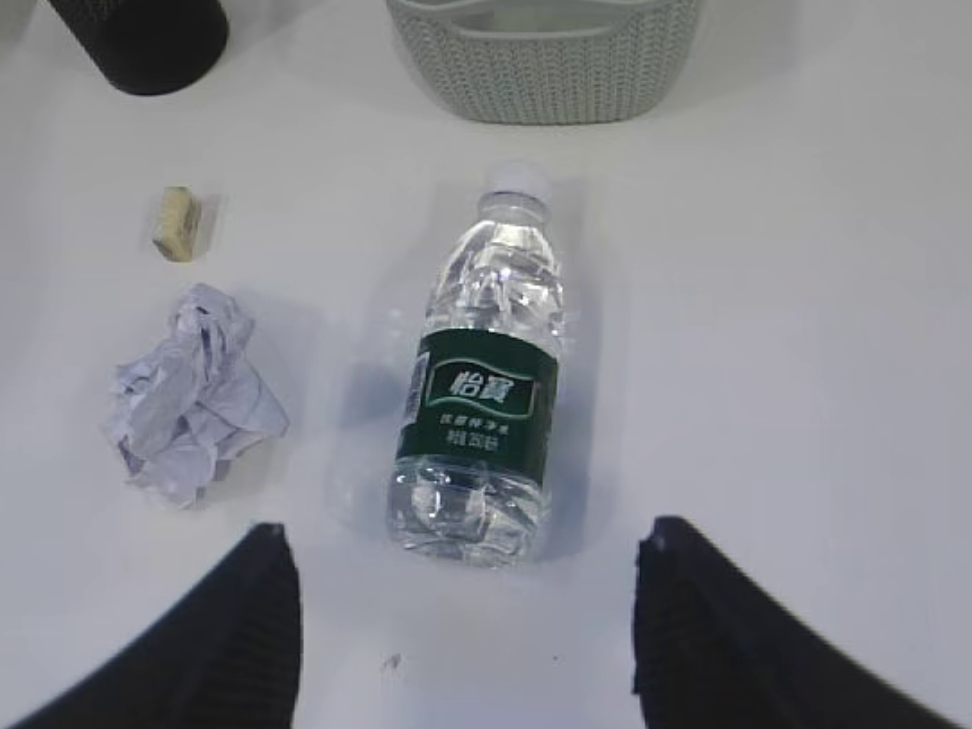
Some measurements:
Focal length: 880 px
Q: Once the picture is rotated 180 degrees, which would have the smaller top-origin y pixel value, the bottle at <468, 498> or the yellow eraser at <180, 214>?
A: The bottle.
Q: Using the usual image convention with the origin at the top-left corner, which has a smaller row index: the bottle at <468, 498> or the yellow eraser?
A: The yellow eraser.
